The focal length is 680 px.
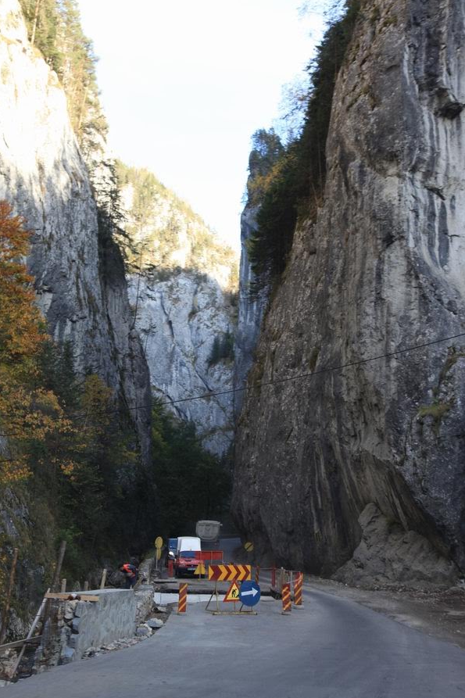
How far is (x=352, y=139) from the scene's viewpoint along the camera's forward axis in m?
30.1

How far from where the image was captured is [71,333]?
45.1m

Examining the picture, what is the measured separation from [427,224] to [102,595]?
19391mm

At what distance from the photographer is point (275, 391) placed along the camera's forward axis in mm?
39378

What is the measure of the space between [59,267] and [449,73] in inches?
1049

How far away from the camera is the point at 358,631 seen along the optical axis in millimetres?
13325

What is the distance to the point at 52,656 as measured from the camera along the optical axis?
33.7ft

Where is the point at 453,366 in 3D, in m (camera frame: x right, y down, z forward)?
(7.33, 0.57, 22.71)

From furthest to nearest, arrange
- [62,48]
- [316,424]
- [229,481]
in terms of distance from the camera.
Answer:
[229,481] > [62,48] > [316,424]

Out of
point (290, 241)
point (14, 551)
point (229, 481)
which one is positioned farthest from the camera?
point (229, 481)

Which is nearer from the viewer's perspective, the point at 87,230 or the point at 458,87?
the point at 458,87

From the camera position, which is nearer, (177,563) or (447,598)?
(447,598)

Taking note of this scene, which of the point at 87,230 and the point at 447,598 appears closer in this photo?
the point at 447,598

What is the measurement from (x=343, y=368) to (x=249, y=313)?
50.3m

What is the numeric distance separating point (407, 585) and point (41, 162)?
34780mm

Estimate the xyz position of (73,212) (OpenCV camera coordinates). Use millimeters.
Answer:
(-11096, -9464, 47645)

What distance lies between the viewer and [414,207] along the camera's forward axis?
25735 millimetres

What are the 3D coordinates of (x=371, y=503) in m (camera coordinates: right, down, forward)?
(5.27, 5.87, 25.96)

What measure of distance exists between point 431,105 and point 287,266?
18.9 m

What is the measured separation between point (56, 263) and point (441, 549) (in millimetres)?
30859

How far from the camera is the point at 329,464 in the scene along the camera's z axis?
29740 millimetres

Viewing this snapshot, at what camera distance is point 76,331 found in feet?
149

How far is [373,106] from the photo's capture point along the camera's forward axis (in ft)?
94.3
